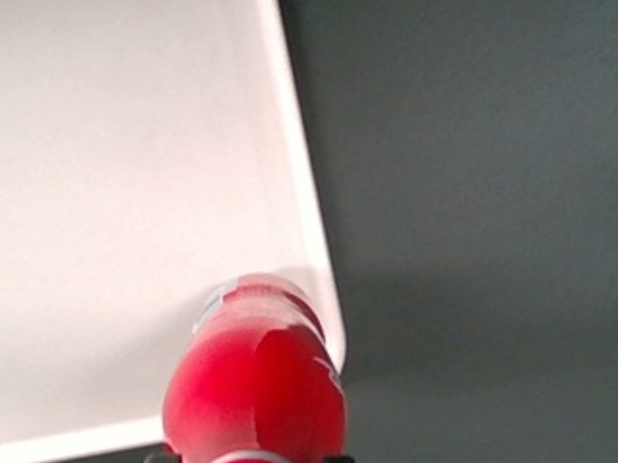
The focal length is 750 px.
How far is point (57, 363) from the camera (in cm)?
33.8
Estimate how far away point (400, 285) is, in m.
0.331
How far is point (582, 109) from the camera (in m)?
0.320
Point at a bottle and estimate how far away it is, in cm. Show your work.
Location: (254, 396)
Endpoints: (177, 452), (339, 452)
Span in the image = 339 − 177 = 162 px
True span ≈ 3.8 cm
Depth = focal length × true span / span in the image = 750 × 3.8 / 162 = 17.6 cm
